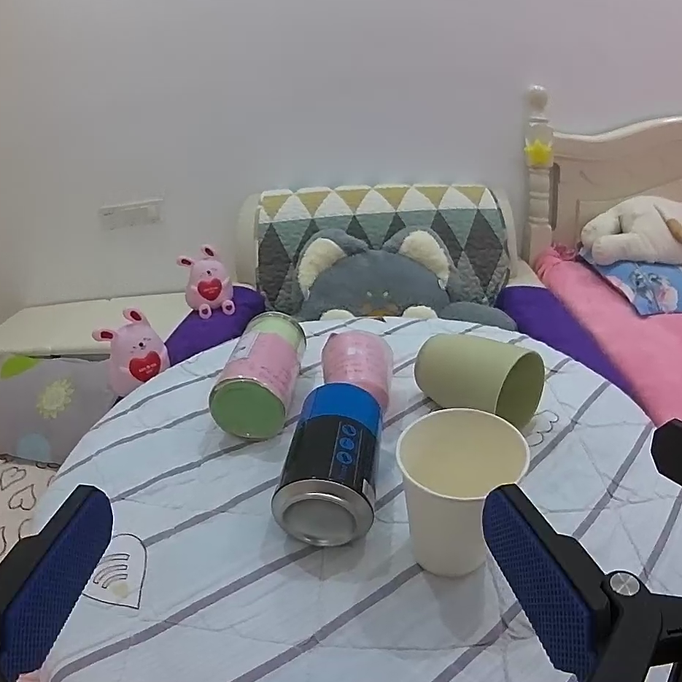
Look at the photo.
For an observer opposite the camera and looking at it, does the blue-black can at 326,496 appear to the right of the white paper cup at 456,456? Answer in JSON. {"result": "yes"}
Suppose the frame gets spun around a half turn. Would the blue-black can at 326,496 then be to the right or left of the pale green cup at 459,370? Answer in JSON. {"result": "right"}
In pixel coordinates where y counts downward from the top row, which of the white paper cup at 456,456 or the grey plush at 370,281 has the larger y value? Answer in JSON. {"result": "the white paper cup"}
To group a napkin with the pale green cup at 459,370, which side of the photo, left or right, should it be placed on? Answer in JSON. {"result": "right"}
